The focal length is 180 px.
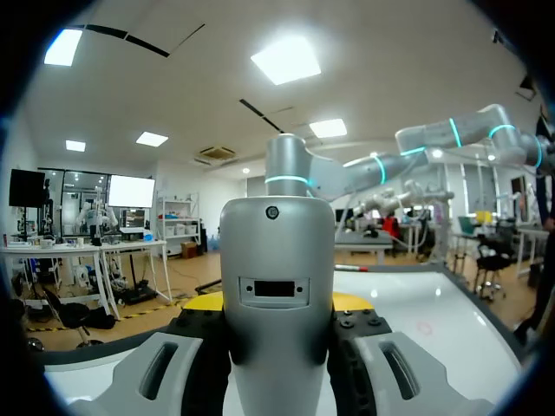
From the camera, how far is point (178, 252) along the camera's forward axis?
13.539ft

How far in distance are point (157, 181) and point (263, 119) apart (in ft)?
10.76

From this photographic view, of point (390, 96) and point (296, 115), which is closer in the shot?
point (390, 96)

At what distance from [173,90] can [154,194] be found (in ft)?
10.24

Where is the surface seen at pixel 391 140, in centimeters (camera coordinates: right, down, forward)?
(244.6, -164.7, 333.3)

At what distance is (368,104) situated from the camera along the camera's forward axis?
2231mm

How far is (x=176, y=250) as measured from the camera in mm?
4130

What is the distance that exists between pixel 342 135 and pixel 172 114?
10.649ft

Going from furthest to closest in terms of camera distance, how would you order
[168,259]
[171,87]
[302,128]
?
[168,259], [302,128], [171,87]

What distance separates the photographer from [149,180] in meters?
1.80

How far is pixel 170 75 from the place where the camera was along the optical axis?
1.41 m

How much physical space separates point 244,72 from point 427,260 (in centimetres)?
454.0

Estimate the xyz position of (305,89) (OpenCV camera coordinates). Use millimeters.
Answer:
(320, -1676, 2037)

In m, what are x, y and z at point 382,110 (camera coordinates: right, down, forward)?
(1.645, -1.698, 2.310)

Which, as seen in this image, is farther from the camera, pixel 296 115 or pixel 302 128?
pixel 302 128

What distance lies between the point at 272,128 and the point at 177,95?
1.84m

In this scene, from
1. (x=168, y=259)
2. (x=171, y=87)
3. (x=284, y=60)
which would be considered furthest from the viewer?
(x=168, y=259)

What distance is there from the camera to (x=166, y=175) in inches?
165.88

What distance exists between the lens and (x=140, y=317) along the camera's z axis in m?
1.21

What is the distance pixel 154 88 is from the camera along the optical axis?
60.26 inches

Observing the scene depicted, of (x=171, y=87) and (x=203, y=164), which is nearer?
(x=171, y=87)

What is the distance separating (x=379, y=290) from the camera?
43.9cm

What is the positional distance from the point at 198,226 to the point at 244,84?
157.39 inches
